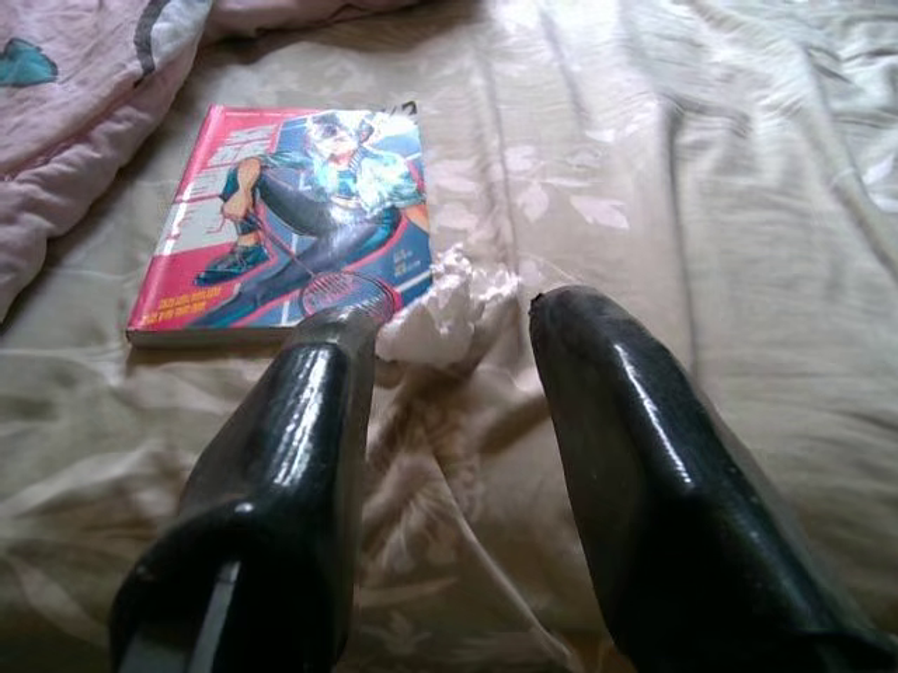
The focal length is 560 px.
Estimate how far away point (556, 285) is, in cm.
32.4
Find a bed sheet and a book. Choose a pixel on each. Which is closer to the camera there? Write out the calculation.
Bed sheet: at (681, 157), depth: about 42.1 cm
Book: at (298, 216), depth: about 33.4 cm
Comparison: 33.4 < 42.1
Closer: book
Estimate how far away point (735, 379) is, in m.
0.290
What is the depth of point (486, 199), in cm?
37.2
